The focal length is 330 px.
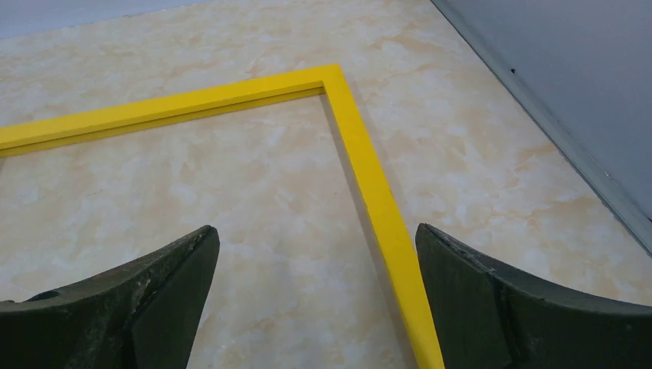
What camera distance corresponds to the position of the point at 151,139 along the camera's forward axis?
0.293m

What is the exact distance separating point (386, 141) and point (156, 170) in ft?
0.631

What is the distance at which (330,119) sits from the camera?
296 mm

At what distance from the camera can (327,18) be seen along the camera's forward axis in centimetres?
38.3

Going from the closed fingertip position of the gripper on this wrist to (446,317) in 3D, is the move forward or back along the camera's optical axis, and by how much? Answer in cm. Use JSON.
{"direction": "back", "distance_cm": 3.3}

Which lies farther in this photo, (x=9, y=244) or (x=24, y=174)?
(x=24, y=174)

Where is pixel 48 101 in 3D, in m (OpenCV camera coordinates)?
(-0.278, -0.085, 0.329)

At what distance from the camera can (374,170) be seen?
251 mm

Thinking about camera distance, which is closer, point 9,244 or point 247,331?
point 247,331

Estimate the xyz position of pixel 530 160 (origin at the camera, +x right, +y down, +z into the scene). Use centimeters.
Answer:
(16.2, -2.1, 26.0)

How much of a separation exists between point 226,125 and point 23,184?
0.172 metres

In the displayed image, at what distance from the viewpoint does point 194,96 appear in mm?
301

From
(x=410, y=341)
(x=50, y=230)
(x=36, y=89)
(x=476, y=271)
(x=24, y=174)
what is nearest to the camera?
(x=476, y=271)

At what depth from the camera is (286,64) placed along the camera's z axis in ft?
1.116

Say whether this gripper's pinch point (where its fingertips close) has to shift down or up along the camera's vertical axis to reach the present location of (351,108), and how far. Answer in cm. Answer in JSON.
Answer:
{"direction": "up", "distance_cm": 8.7}

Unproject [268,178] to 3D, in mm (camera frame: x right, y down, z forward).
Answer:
(-45, -6, 263)

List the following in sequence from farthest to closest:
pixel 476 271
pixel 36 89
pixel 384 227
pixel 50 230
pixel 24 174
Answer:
pixel 36 89 > pixel 24 174 > pixel 50 230 > pixel 384 227 > pixel 476 271

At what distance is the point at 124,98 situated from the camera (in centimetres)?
32.6

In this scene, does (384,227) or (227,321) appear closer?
(227,321)

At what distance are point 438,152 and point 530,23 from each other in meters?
0.183

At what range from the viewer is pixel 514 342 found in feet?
0.246

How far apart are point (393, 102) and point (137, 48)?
293 millimetres

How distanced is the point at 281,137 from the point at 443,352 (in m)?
0.212

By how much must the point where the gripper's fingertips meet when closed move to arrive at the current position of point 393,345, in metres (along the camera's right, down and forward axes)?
(0.043, 0.072, 0.043)

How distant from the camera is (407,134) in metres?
0.281

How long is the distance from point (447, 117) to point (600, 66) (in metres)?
0.126

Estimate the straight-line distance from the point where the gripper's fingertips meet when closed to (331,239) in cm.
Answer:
8.5
